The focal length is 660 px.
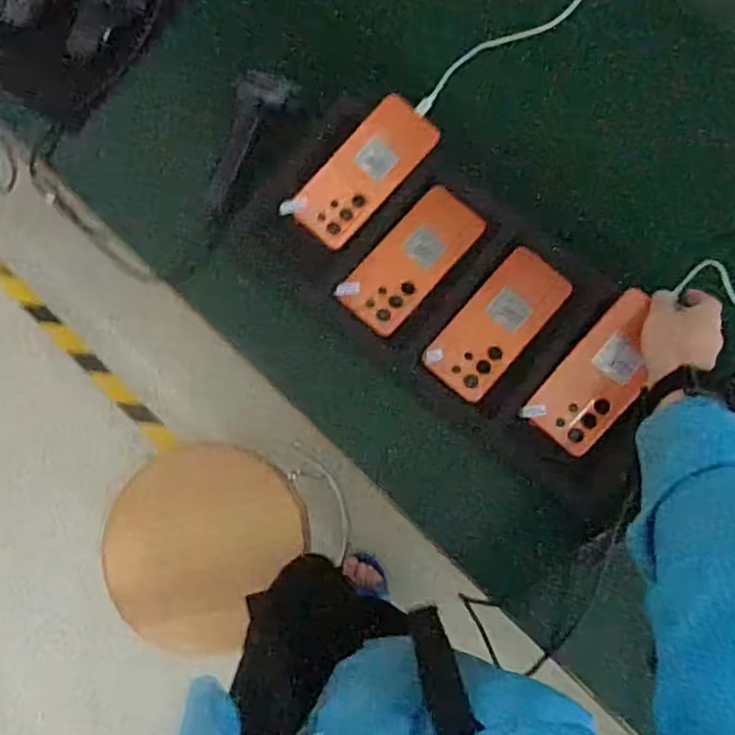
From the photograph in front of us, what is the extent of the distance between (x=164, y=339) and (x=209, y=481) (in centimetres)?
48.6

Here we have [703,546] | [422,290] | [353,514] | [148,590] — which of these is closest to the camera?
[703,546]

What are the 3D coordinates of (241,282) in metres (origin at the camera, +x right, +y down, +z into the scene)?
(-0.139, -0.094, 0.727)

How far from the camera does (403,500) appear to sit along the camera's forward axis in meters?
0.698

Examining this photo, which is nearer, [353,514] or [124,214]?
[124,214]

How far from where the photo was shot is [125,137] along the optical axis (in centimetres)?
75.1

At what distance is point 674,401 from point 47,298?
1.316 m

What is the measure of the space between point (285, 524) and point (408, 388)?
14.76 inches

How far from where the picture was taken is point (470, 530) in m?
0.689

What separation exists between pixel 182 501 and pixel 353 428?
0.407m

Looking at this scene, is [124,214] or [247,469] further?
[247,469]

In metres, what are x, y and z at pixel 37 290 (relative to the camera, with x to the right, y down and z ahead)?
(-0.717, -0.168, 1.433)

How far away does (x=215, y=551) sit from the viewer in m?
0.966

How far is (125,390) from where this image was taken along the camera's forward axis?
1392 mm

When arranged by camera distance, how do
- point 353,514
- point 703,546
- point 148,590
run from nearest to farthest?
1. point 703,546
2. point 148,590
3. point 353,514

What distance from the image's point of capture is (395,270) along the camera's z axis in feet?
2.322

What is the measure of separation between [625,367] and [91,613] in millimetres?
1157

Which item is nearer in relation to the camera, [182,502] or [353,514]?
[182,502]

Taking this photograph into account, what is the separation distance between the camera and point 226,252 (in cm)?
72.9

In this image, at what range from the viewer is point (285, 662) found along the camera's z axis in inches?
27.56

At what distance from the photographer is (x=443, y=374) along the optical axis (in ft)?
2.270

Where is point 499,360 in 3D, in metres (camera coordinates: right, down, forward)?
(0.138, -0.008, 0.689)

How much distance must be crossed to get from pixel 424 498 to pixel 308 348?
0.202 meters
